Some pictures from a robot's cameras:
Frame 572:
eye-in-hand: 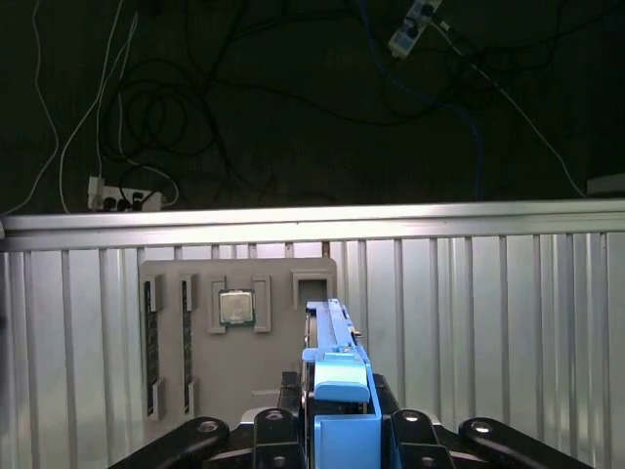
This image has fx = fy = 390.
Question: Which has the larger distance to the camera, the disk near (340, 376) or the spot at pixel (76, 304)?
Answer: The spot at pixel (76, 304).

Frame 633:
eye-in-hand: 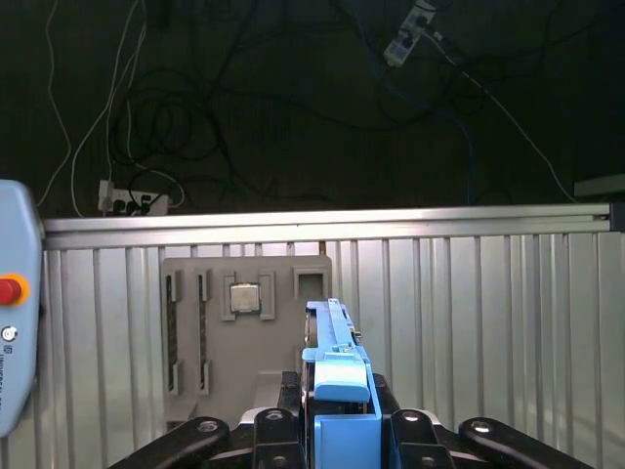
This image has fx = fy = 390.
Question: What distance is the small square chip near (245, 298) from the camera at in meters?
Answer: 0.456 metres.

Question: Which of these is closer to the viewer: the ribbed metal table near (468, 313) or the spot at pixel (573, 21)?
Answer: The ribbed metal table near (468, 313).

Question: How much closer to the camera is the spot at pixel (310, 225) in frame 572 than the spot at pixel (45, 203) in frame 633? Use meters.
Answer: 0.852 metres.

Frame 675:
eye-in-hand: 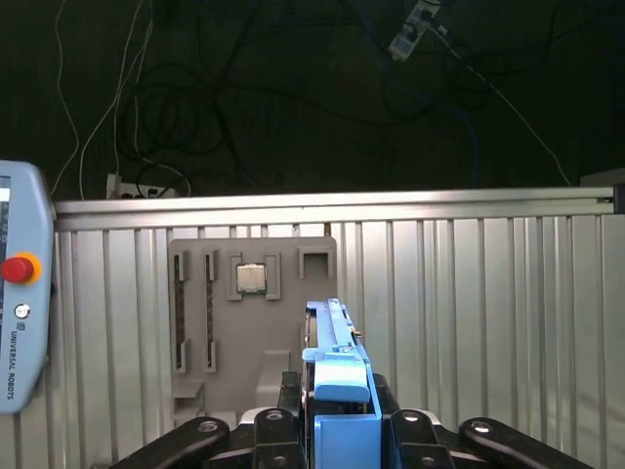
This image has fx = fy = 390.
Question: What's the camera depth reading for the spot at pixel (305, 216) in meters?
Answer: 0.486 metres.

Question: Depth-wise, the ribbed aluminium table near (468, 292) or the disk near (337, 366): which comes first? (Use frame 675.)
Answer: The disk.

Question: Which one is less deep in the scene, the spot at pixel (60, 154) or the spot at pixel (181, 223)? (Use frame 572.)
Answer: The spot at pixel (181, 223).

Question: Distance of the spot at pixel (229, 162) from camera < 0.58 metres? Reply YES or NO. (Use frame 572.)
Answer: NO.

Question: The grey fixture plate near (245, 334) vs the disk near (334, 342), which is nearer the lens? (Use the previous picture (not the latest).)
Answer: The disk.

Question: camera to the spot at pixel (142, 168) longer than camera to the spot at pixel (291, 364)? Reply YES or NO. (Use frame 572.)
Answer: YES.

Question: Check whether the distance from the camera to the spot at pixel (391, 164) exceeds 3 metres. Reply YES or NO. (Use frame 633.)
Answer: NO.

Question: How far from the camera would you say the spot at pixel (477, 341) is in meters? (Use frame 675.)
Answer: 0.497 metres.

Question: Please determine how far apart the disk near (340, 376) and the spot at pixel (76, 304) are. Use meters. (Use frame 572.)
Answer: 0.386 metres.

